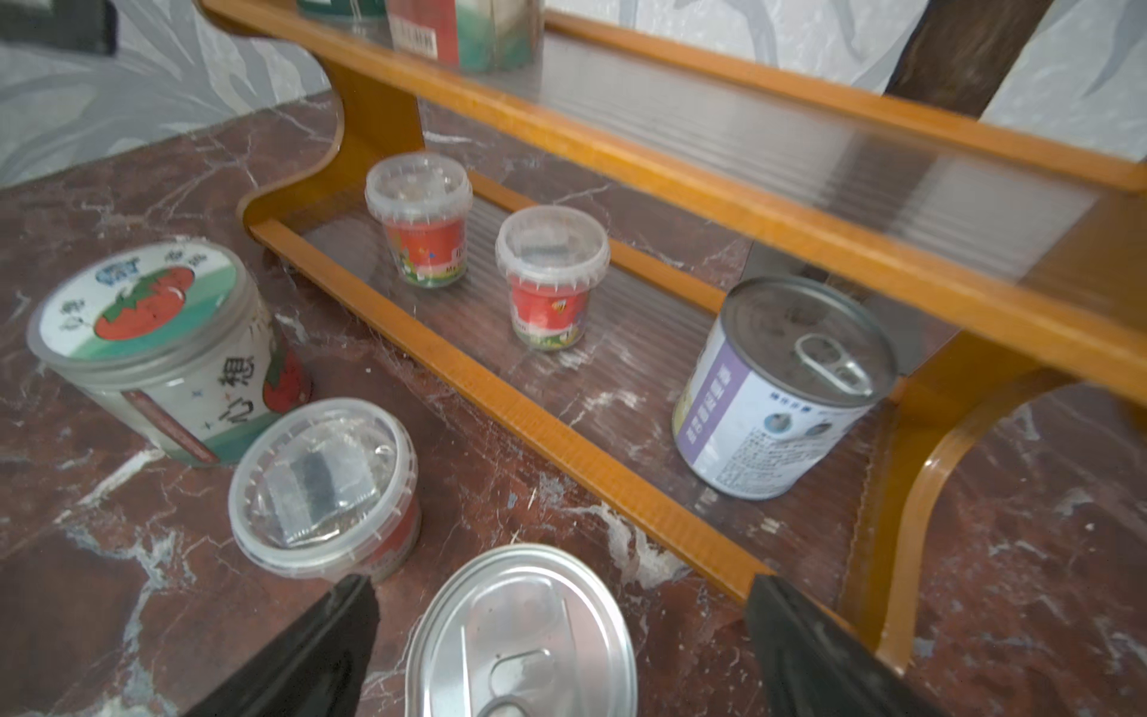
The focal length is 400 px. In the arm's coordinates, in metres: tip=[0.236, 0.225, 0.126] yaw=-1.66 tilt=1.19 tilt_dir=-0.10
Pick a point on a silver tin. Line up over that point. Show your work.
Silver tin: pixel (521, 634)
Going straight down, the gripper lands at: (556, 642)
Offset right in the image ~ -0.012 m
Offset up in the image ~ 0.003 m
Image right, in the arm's axes = (cos(yaw), sin(yaw)) = (cos(-1.66), sin(-1.66)) = (-0.089, -0.996)
Image up, in the arm's axes = (-sin(yaw), cos(yaw)) = (0.996, -0.089)
Move = offset right * image right + offset up * image up = -0.012 * (-0.089, -0.996) + 0.003 * (0.996, -0.089) = (0.004, 0.012) m
Target = tip + move = (0.236, 0.225) + (0.004, 0.012) = (0.240, 0.237) m
Length of the move = sqrt(0.004**2 + 0.012**2) = 0.013 m
Lined up before the move (within 0.02 m)? 0.013 < 0.02, so yes
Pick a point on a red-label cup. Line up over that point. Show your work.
Red-label cup: pixel (417, 223)
Going straight down, the gripper lands at: (556, 642)
Offset right in the image ~ -0.093 m
Offset up in the image ~ 0.209 m
Image right, in the arm's axes = (cos(yaw), sin(yaw)) = (cos(-1.66), sin(-1.66)) = (-0.089, -0.996)
Image up, in the arm's axes = (-sin(yaw), cos(yaw)) = (0.996, -0.089)
Move = offset right * image right + offset up * image up = -0.093 * (-0.089, -0.996) + 0.209 * (0.996, -0.089) = (0.216, 0.074) m
Target = tip + move = (0.236, 0.225) + (0.216, 0.074) = (0.452, 0.299) m
Length of the move = sqrt(0.216**2 + 0.074**2) = 0.228 m
Lined up before the move (within 0.02 m)? 0.228 >= 0.02, so no
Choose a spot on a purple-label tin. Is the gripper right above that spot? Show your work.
Purple-label tin: pixel (781, 384)
Going straight down, the gripper lands at: (556, 642)
Offset right in the image ~ 0.088 m
Offset up in the image ~ 0.077 m
Image right, in the arm's axes = (cos(yaw), sin(yaw)) = (cos(-1.66), sin(-1.66)) = (-0.089, -0.996)
Image up, in the arm's axes = (-sin(yaw), cos(yaw)) = (0.996, -0.089)
Move = offset right * image right + offset up * image up = 0.088 * (-0.089, -0.996) + 0.077 * (0.996, -0.089) = (0.069, -0.095) m
Target = tip + move = (0.236, 0.225) + (0.069, -0.095) = (0.305, 0.130) m
Length of the move = sqrt(0.069**2 + (-0.095)**2) = 0.117 m
Lined up (within 0.02 m)? 0.117 >= 0.02, so no
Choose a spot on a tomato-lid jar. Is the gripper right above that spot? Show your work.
Tomato-lid jar: pixel (156, 347)
Going straight down, the gripper lands at: (556, 642)
Offset right in the image ~ -0.175 m
Offset up in the image ~ 0.094 m
Image right, in the arm's axes = (cos(yaw), sin(yaw)) = (cos(-1.66), sin(-1.66)) = (-0.089, -0.996)
Image up, in the arm's axes = (-sin(yaw), cos(yaw)) = (0.996, -0.089)
Move = offset right * image right + offset up * image up = -0.175 * (-0.089, -0.996) + 0.094 * (0.996, -0.089) = (0.109, 0.166) m
Target = tip + move = (0.236, 0.225) + (0.109, 0.166) = (0.345, 0.391) m
Length of the move = sqrt(0.109**2 + 0.166**2) = 0.199 m
Lined up (within 0.02 m)? 0.199 >= 0.02, so no
